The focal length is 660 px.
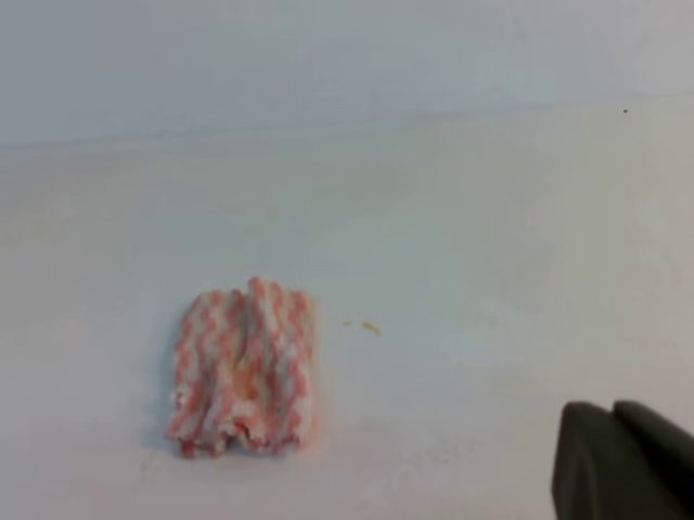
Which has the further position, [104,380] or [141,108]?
[141,108]

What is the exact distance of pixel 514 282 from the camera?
15.22 inches

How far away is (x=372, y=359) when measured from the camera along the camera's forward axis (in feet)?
1.112

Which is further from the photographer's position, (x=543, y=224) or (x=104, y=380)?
(x=543, y=224)

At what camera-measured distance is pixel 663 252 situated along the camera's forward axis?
0.407 m

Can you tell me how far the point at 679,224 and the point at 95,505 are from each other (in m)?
0.380

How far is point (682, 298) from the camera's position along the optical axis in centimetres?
37.4

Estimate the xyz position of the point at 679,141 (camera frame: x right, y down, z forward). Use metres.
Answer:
(0.268, -0.107, 0.518)

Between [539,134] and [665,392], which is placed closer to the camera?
[665,392]

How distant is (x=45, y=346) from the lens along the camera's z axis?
35.1cm

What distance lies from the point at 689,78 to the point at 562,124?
11.2cm

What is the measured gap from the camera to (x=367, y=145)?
521mm

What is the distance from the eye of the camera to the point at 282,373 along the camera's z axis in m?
0.309

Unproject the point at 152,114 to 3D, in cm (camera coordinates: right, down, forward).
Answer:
(-14.6, -13.2, 53.0)

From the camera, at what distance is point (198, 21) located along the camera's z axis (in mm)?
493

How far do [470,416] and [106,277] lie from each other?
22.7 centimetres

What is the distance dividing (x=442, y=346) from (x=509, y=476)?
8.1cm

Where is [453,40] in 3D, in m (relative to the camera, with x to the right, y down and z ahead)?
(0.091, -0.183, 0.510)

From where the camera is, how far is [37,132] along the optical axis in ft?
1.749

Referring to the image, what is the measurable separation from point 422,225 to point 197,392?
0.640 ft

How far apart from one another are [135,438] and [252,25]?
0.327 meters
